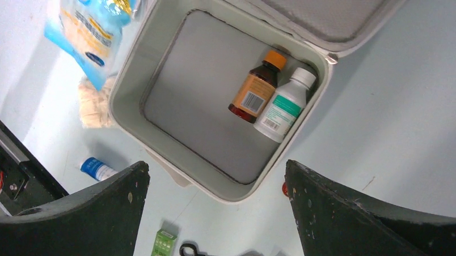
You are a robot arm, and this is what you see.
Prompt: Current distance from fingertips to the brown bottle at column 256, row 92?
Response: I estimate 20.2 cm.

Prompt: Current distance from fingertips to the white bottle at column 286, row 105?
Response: I estimate 19.8 cm.

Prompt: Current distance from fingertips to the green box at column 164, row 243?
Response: I estimate 33.3 cm.

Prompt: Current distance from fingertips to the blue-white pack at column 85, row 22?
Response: I estimate 20.9 cm.

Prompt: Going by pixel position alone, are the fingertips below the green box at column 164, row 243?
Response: No.

